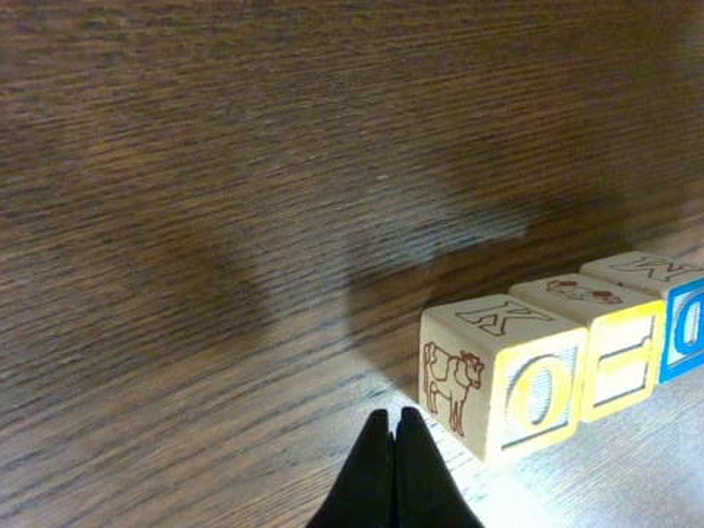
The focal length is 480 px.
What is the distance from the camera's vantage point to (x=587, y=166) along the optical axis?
5.57 inches

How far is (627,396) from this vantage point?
12.3 cm

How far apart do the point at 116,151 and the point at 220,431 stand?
6.4 centimetres

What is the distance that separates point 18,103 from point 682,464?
273 mm

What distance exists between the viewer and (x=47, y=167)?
0.291 feet

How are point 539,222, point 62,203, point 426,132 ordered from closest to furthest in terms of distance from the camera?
point 62,203
point 426,132
point 539,222

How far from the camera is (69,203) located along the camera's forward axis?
0.09 meters

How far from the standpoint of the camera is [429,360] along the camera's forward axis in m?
0.12

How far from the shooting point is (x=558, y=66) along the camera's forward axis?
12.9 centimetres

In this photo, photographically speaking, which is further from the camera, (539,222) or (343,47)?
(539,222)

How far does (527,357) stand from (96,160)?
0.10 metres

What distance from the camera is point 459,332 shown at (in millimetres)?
112

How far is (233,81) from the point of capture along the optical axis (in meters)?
0.10

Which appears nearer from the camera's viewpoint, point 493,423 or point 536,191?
point 493,423

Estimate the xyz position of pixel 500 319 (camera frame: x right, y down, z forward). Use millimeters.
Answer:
(38, 14, 117)

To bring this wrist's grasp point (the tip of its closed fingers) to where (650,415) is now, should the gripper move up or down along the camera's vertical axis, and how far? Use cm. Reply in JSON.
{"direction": "down", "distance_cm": 3.0}

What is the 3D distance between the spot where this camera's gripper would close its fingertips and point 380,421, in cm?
1.2

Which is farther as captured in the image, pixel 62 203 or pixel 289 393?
pixel 289 393

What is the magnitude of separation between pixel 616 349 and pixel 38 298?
129mm

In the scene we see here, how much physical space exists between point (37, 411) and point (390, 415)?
80mm

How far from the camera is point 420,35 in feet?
0.36

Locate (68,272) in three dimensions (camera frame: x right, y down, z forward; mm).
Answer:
(-52, 2, 93)

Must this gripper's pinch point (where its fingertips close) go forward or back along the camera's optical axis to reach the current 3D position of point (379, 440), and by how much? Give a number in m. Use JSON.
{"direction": "back", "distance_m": 0.018}

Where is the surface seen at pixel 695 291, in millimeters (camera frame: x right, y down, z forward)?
(99, 8, 127)

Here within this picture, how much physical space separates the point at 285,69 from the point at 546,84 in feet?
0.24

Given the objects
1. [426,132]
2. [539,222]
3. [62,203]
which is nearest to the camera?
[62,203]

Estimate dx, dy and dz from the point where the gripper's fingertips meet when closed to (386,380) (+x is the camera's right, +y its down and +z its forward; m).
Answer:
(0.001, -0.003, 0.033)
